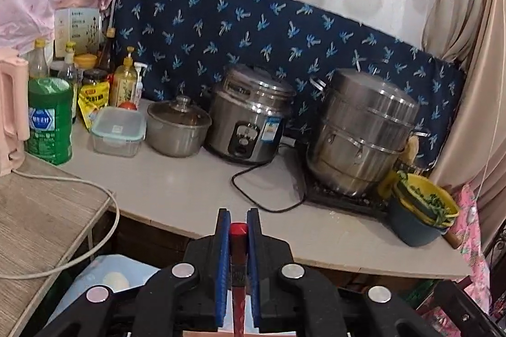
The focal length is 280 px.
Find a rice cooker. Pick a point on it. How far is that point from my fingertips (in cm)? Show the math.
Where the fingertips would meet: pixel (238, 216), depth ≈ 13.1 cm
Rice cooker: pixel (250, 120), depth ≈ 76.8 cm
Forward = object depth - fingertip depth = 76.8 - 13.1 = 63.7 cm
Right of the fingertips ≈ 3.4 cm
Down from the fingertips ≈ -9.6 cm
Straight-line distance = sqrt(forward^2 + right^2 + down^2) = sqrt(63.7^2 + 3.4^2 + (-9.6)^2) = 64.5 cm
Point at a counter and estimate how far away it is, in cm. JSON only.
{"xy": [191, 189], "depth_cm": 66.4}
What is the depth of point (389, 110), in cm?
63.1
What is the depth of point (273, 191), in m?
0.758
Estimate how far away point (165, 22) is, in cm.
95.5
